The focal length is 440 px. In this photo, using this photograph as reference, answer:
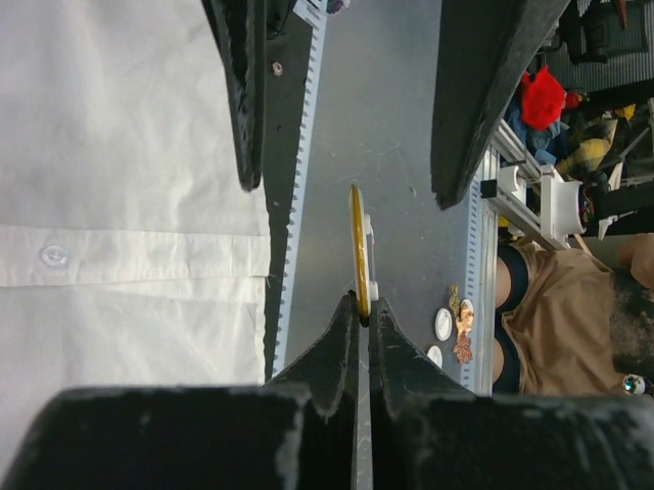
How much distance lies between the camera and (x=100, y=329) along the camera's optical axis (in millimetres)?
242

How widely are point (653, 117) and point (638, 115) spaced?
15.5 centimetres

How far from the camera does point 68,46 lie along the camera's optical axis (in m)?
0.247

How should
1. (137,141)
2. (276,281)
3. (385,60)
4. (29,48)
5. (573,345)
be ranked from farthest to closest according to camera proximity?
(573,345)
(385,60)
(276,281)
(137,141)
(29,48)

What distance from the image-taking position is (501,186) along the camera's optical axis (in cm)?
69.6

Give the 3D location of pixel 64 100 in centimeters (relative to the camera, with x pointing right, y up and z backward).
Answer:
(-13.6, 7.5, -24.3)

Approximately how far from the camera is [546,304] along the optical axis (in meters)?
0.899

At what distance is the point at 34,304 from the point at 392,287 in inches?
13.08

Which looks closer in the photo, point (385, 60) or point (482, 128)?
point (482, 128)

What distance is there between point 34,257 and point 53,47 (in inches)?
4.31

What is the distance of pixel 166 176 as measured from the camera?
0.285 meters

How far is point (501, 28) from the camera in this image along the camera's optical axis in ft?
0.298

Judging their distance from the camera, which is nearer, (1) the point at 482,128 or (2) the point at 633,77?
(1) the point at 482,128

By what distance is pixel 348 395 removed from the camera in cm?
6.8

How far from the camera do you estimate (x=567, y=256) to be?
3.081 feet

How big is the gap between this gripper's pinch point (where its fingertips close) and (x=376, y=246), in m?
0.315

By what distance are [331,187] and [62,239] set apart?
0.230 metres

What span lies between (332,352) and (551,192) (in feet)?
2.975

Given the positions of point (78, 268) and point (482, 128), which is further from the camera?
point (78, 268)

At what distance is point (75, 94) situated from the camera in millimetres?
247

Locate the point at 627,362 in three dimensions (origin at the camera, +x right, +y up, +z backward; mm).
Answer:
(595, -234, -813)

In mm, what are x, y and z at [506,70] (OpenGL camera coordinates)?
(40, 39, -95)

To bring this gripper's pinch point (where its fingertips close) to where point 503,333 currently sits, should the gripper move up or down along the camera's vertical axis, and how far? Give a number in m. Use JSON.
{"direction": "down", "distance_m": 0.153}

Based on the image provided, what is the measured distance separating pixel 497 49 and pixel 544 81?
1189 mm

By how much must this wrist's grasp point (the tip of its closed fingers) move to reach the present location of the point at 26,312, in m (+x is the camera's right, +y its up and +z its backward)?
(-0.153, -0.013, -0.071)

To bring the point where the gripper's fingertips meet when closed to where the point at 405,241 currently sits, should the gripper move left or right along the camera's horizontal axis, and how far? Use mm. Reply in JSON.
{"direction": "right", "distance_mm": 78}

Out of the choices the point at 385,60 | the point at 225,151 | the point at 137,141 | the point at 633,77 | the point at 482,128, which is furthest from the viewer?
the point at 633,77
